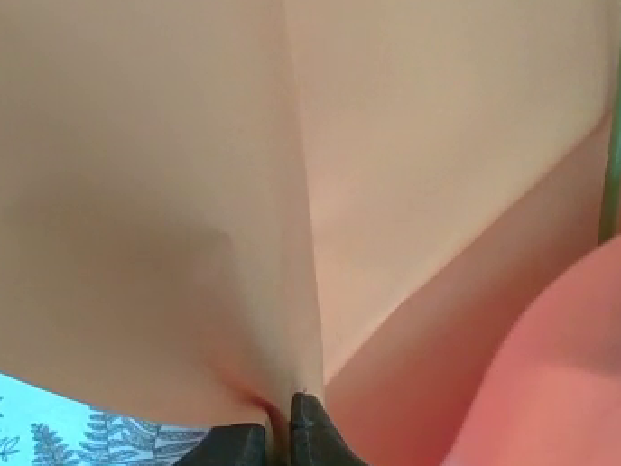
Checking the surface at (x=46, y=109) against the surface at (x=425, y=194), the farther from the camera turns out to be the surface at (x=425, y=194).
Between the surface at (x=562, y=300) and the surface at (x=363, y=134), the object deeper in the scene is the surface at (x=562, y=300).
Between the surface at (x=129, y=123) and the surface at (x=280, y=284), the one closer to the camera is the surface at (x=129, y=123).
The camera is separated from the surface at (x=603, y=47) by 0.223 m.
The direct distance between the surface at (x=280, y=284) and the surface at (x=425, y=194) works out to 0.050 m.
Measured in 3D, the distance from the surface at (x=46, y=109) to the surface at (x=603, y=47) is 0.162 m.
